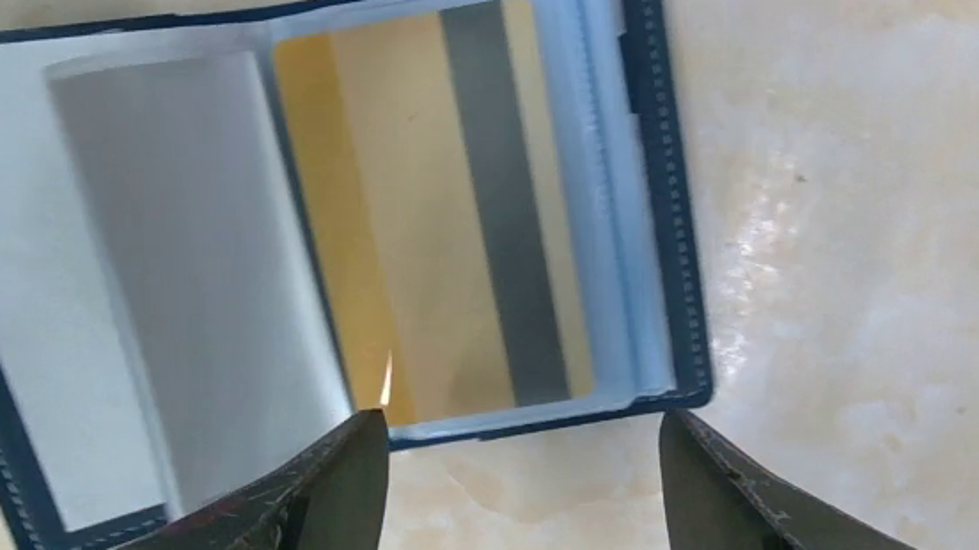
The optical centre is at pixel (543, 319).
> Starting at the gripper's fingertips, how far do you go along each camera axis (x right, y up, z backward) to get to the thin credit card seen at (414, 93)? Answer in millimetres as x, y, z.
(-23, 67, -9)
